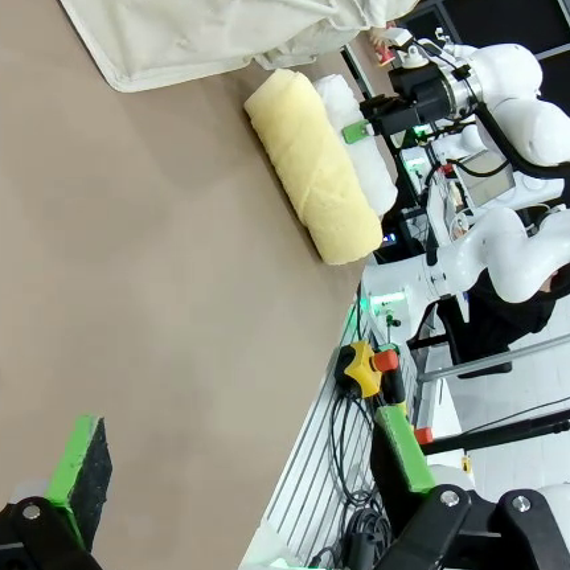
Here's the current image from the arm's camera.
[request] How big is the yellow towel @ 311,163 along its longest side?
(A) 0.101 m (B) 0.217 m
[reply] B
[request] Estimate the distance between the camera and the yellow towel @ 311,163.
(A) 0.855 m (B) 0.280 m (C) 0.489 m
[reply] C
